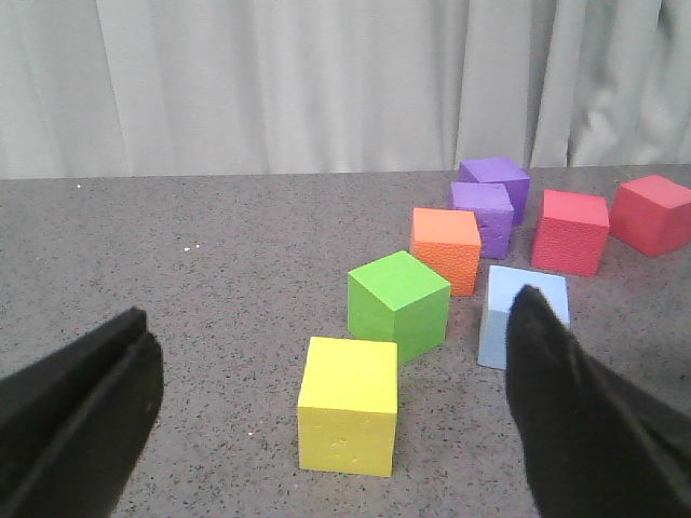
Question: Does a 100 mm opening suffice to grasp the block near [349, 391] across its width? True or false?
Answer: True

